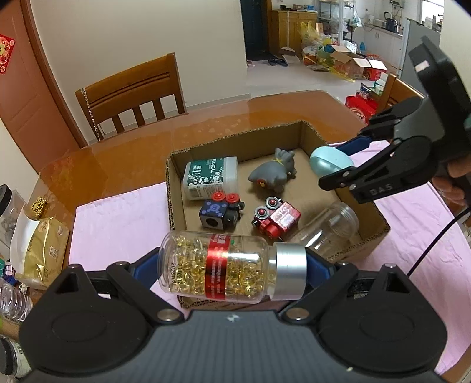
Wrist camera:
**Question:** Using a camera frame where z increases straight out from the lens, is the z value of the pill bottle at 239,269 larger than that of the red toy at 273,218?
**Answer:** no

**Question:** Raising the minimum range of a depth filter until one of the pill bottle at 239,269 or the grey toy animal is dropped, which goes first?
**Answer:** the pill bottle

